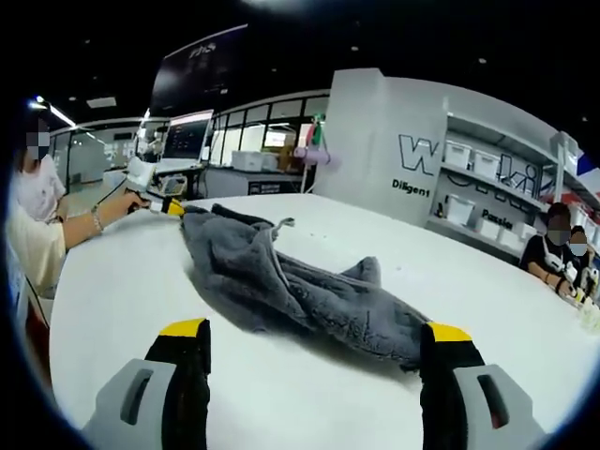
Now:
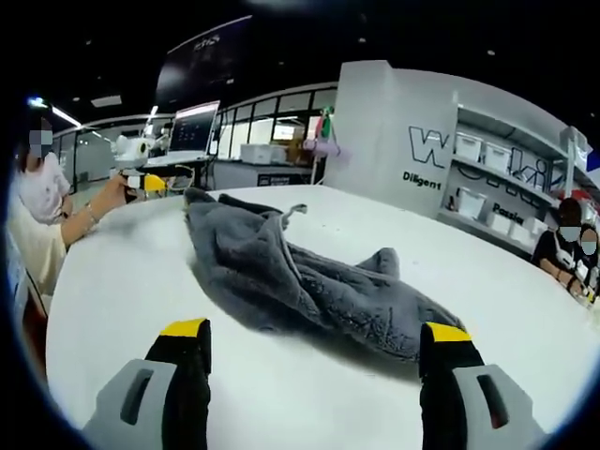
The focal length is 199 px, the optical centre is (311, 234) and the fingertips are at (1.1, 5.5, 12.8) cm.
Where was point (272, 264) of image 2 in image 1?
[263, 274]
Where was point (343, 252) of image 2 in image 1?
[329, 261]
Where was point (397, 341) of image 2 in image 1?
[373, 340]
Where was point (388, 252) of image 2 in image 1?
[370, 262]
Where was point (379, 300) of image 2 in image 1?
[358, 305]
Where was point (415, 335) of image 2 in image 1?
[391, 335]
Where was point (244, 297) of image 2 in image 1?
[239, 302]
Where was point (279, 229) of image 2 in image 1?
[269, 242]
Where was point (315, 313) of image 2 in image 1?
[301, 316]
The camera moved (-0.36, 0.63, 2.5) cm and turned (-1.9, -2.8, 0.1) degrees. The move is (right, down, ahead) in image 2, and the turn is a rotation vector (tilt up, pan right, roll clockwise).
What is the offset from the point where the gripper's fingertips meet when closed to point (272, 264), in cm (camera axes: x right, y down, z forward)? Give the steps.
In image 1: (263, 274)
Lens distortion: small
Without the rotation = (263, 274) rotated by (1.9, 2.8, -0.1) degrees = (273, 267)
Parallax in y = 267 - 264 = 3 px, too small to triangulate
Estimated depth ~ 17.2 cm
Right of the camera ~ -3.5 cm
Down from the camera ~ 2.7 cm
Offset = (right, down, depth) - fingertips = (-3.5, 2.7, 17.2) - (1.1, 5.5, 12.8) = (-4.6, -2.8, 4.4) cm
Would closing now pinch that exact spot? no
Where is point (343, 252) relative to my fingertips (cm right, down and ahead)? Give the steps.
In image 1: (329, 261)
Lens distortion: small
Without the rotation = (329, 261) rotated by (1.9, 2.8, -0.1) degrees = (339, 254)
Parallax in x = 339 - 343 = -4 px, too small to triangulate
Estimated depth ~ 36.3 cm
Right of the camera = (x - centre x) * depth / focal length = (343 - 311) * 36.3 / 199 = 5.8 cm
Down from the camera = (y - centre y) * depth / focal length = (252 - 234) * 36.3 / 199 = 3.3 cm
Offset = (right, down, depth) - fingertips = (5.8, 3.3, 36.3) - (1.1, 5.5, 12.8) = (4.7, -2.2, 23.5) cm
Would closing now pinch that exact spot? no
